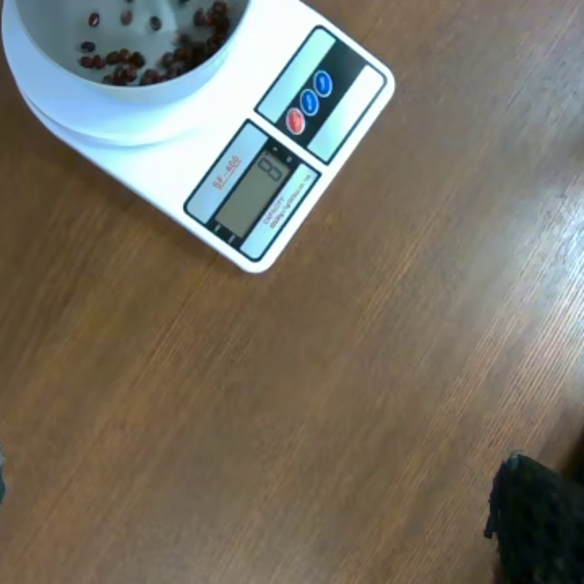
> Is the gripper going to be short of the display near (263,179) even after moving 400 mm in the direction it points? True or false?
false
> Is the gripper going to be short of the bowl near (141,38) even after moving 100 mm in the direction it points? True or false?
true
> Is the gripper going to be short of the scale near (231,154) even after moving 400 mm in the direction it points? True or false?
false
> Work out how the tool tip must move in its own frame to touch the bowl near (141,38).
65 mm left, 71 mm up, 261 mm forward
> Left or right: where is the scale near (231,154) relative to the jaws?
left
